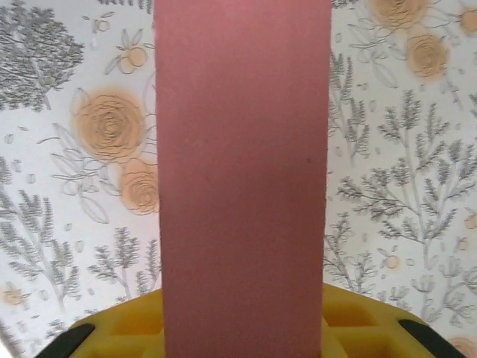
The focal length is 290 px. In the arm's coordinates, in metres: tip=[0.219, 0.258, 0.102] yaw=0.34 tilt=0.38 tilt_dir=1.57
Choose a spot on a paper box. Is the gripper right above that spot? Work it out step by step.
Paper box: at (243, 164)
Going straight down, the gripper lands at: (222, 224)
Offset right in the picture ≈ -0.006 m (as if seen from straight overhead; perspective puts the point's pixel right of the landing spot)
Offset up in the picture ≈ 0.041 m
Picture right, in the arm's axes = (cos(yaw), sin(yaw)) = (cos(0.34), sin(0.34)) = (0.943, 0.333)
Picture up, in the arm's axes = (-sin(yaw), cos(yaw)) = (-0.333, 0.943)
Move = offset right * picture right + offset up * picture up = -0.006 * (0.943, 0.333) + 0.041 * (-0.333, 0.943) = (-0.019, 0.037) m
Goal = tip + move = (0.219, 0.258) + (-0.019, 0.037) = (0.200, 0.295) m
Length of the move = sqrt((-0.019)^2 + 0.037^2) = 0.042 m
Lined up (within 0.02 m)? 0.042 >= 0.02, so no
